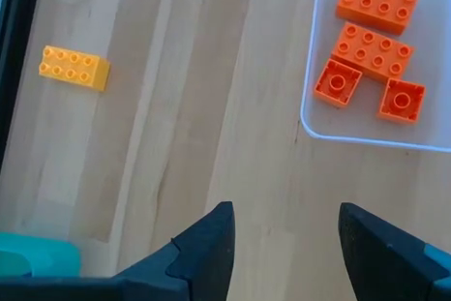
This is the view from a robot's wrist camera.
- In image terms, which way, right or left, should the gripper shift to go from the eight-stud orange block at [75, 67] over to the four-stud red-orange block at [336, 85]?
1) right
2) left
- 1)
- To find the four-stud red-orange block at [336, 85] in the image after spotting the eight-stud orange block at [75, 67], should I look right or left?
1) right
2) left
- 1)
